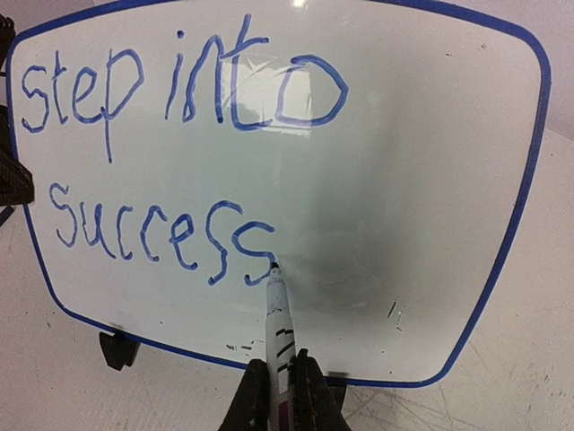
Between the point at (x=383, y=222) and the point at (x=391, y=97), the one lying at greater depth is the point at (x=383, y=222).
The nearer to the camera, of the white marker at (x=278, y=314) and the point at (x=134, y=368), is the white marker at (x=278, y=314).
Between the point at (x=334, y=39) and the point at (x=56, y=135), the nearer to the camera turns out to be the point at (x=334, y=39).
By my estimate, the point at (x=88, y=249) is 16.8 cm from the camera.
The point at (x=56, y=135) and the white marker at (x=278, y=314) are 15.5 cm apart.
